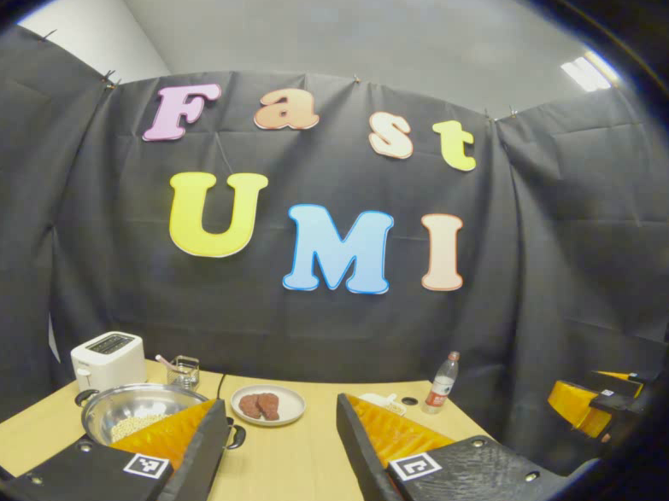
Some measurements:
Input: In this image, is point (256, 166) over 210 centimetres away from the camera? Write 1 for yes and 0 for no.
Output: 0
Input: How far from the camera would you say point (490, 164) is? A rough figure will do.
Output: Seen from the camera, point (490, 164) lies at a depth of 108 centimetres.
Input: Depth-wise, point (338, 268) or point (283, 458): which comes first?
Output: The nearer to the camera, of point (338, 268) and point (283, 458), is point (283, 458).
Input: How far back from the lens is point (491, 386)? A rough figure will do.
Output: The picture puts point (491, 386) at a depth of 106 centimetres.
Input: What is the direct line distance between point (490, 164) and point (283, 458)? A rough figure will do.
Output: distance from point (490, 164) to point (283, 458) is roughly 144 centimetres
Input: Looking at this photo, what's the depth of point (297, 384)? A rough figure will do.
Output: From where the picture was taken, point (297, 384) is about 85 centimetres away.
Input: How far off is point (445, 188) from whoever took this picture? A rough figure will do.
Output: Seen from the camera, point (445, 188) lies at a depth of 104 centimetres.
